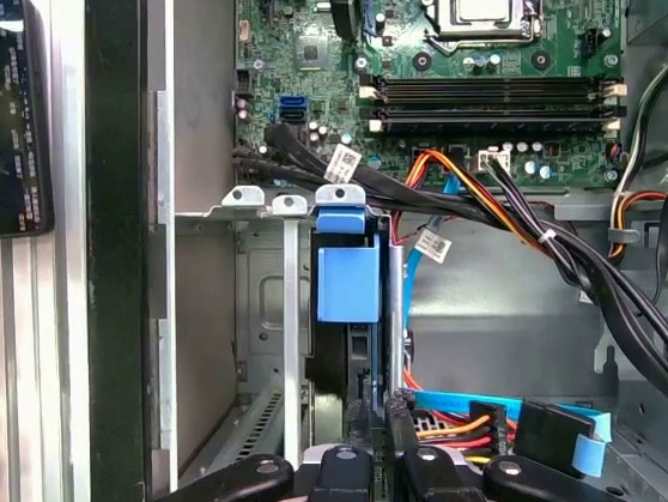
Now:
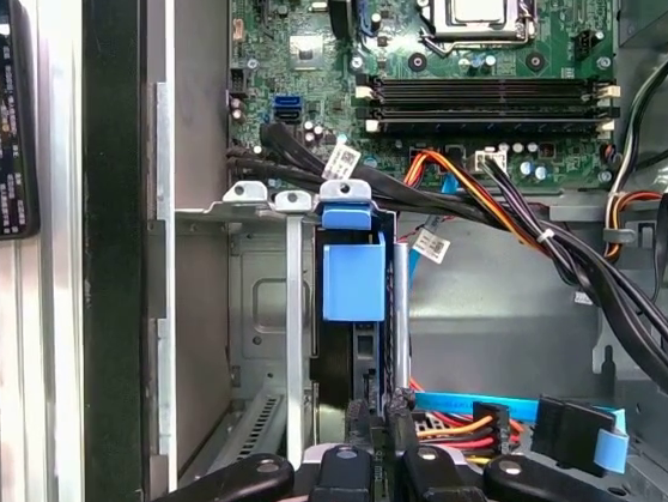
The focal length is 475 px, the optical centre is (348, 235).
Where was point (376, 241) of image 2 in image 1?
[371, 244]
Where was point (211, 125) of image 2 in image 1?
[217, 126]
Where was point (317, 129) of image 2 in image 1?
[322, 129]
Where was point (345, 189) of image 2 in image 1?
[340, 194]
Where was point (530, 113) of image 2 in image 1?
[535, 112]
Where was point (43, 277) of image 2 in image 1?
[58, 273]
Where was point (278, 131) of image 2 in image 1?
[281, 132]
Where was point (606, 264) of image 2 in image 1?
[607, 265]
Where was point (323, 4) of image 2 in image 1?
[328, 4]
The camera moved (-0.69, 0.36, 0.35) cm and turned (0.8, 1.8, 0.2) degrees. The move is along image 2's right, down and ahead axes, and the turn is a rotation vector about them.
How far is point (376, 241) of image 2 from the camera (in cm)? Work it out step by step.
In image 1: (371, 244)
Lens distortion: small
Corrected for the turn = (371, 244) rotated by (-0.8, -1.8, -0.2) degrees = (356, 251)
Shift in x = 356 - 376 = -20 px
Pixels from centre = 356 - 348 = 8 px
Depth = (focal length · move right - pixels from centre · move ahead) / shift = (475 · (-0.69) - 8 · 0.35) / (-20) = (-327.75 - 2.8) / (-20) = -330.55 / (-20) = 16.5 cm
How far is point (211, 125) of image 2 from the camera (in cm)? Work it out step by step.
In image 1: (217, 126)
Lens distortion: small
Corrected for the turn = (217, 126) rotated by (-0.8, -1.8, -0.2) degrees = (201, 132)
Shift in x = 201 - 211 = -10 px
Pixels from centre = 201 - 348 = -147 px
Depth = (focal length · move right - pixels from centre · move ahead) / shift = (475 · (-0.69) - (-147) · 0.35) / (-10) = (-327.75 - (-51.45)) / (-10) = -276.3 / (-10) = 27.6 cm
